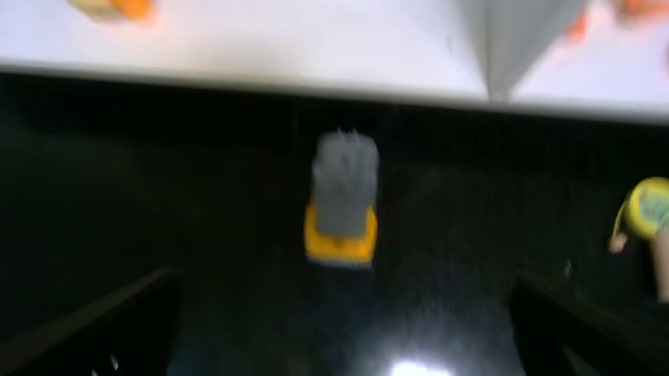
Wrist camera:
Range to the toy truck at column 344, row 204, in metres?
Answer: Roughly 0.248 m
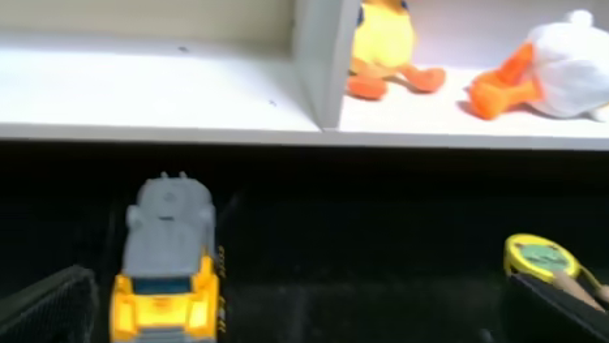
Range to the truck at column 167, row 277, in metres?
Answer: Roughly 0.220 m
